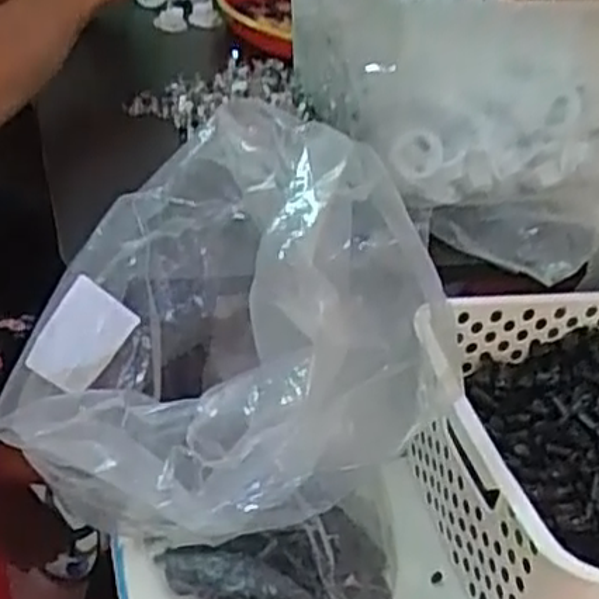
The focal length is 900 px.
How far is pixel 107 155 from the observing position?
0.90 meters

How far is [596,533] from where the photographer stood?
0.48m

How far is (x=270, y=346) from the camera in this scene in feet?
1.38

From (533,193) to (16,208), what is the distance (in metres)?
0.58

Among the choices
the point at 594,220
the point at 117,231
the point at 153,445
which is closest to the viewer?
the point at 153,445

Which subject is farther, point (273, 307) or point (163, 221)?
point (163, 221)

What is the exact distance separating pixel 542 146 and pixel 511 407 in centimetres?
22.5

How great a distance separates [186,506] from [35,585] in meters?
0.88

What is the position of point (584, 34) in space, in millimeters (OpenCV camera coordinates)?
(214, -199, 701)

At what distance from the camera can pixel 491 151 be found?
677 millimetres

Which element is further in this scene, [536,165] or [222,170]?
[536,165]

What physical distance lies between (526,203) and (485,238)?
0.05 m

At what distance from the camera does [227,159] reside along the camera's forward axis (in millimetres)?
555

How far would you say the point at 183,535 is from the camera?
41.5cm

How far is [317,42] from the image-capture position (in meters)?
0.89

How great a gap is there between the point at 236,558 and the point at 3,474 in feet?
1.93

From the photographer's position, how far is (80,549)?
4.101ft

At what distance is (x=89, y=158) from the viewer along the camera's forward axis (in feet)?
2.98

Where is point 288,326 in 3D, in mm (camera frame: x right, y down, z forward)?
(-5, 13, 415)

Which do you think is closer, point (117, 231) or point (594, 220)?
point (117, 231)

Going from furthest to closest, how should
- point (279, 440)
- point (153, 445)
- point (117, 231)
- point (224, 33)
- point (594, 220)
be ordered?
point (224, 33), point (594, 220), point (117, 231), point (153, 445), point (279, 440)

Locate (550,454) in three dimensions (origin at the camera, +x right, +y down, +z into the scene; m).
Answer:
(0.145, 0.090, 0.526)

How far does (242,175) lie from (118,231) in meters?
0.09
